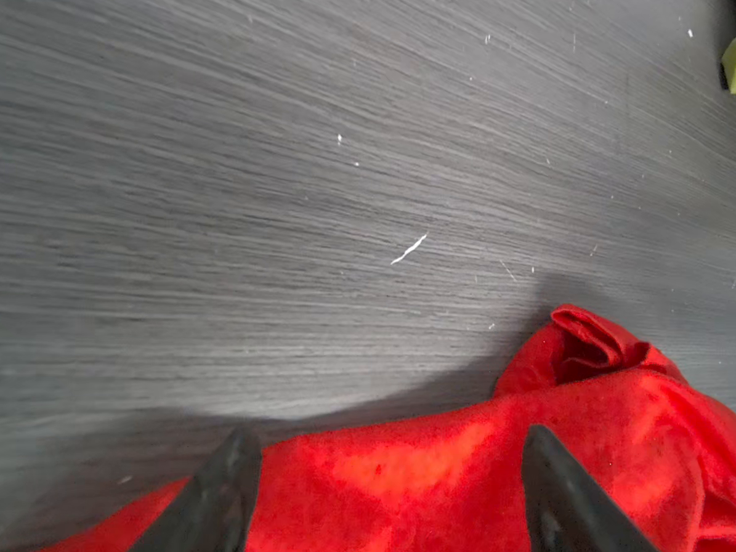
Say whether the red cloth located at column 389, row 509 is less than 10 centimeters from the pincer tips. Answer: yes
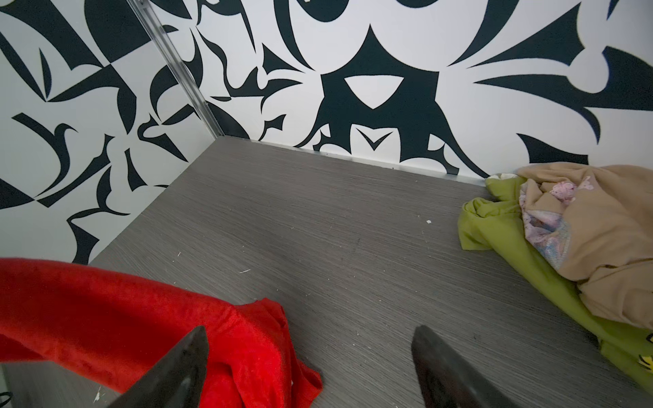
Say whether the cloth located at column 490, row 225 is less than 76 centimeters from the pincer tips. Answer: yes
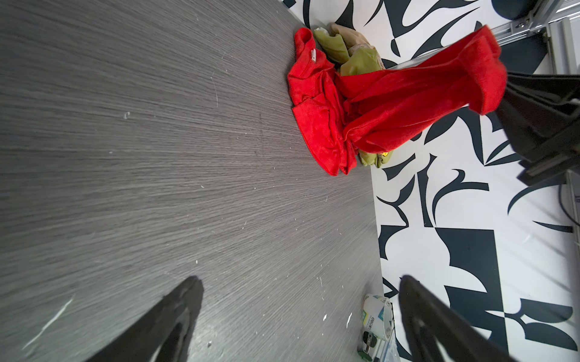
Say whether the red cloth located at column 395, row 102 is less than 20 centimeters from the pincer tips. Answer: no
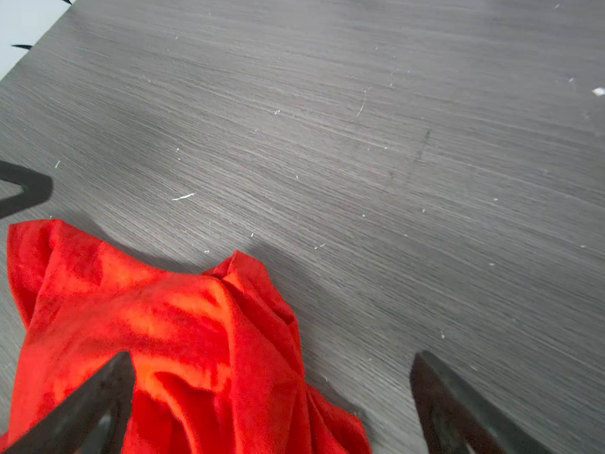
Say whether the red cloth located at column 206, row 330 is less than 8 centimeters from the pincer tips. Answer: no
